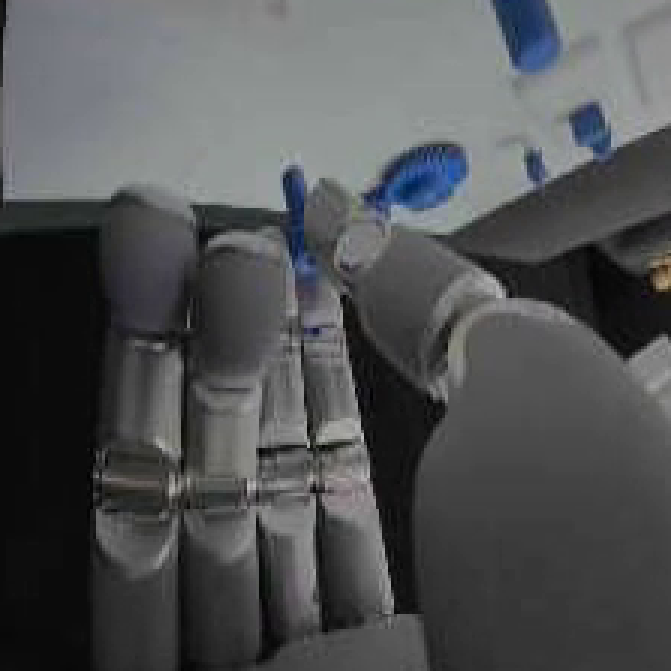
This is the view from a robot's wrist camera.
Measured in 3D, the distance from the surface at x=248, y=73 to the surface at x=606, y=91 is 21.0 cm.
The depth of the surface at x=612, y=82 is 19.1 cm.
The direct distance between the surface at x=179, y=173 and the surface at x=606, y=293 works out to 311.5 cm.
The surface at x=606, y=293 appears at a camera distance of 254.0 cm.
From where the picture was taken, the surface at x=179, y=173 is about 20.5 cm away.
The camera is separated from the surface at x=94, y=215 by 21.9 cm.
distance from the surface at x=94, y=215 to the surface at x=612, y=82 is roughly 31.4 cm
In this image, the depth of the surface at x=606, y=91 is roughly 20.1 cm.
